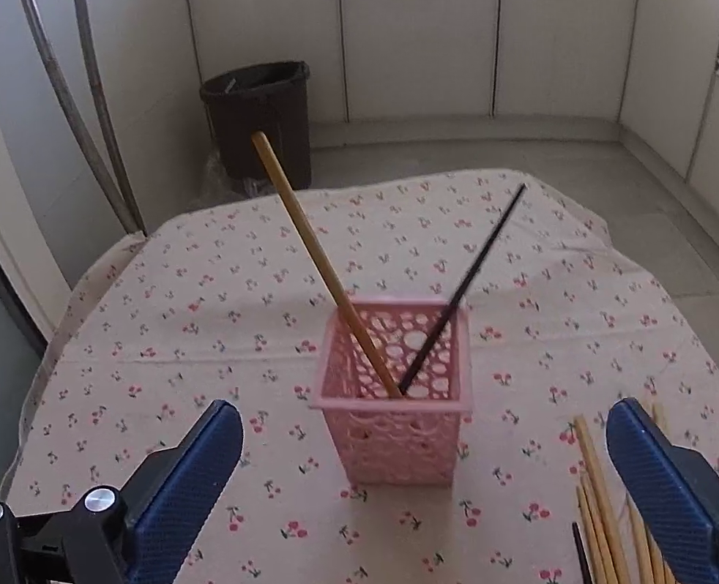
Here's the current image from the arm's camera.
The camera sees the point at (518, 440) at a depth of 28.3 centimetres.
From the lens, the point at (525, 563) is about 21.9 centimetres away.
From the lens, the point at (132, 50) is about 73.6 centimetres away.
